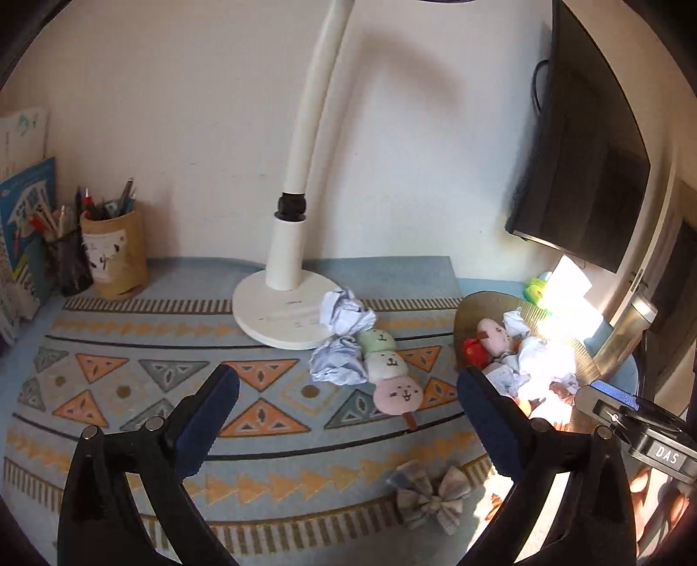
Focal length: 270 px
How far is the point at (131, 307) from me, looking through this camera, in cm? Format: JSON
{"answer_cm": 27.7}
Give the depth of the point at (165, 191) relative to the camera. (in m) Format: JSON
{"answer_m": 0.302}
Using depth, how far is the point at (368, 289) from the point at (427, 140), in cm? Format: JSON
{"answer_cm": 26.5}
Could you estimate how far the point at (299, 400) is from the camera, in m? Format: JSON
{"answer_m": 0.246}
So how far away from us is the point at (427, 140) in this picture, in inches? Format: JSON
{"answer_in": 14.3}
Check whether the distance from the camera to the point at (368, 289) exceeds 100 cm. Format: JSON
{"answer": false}
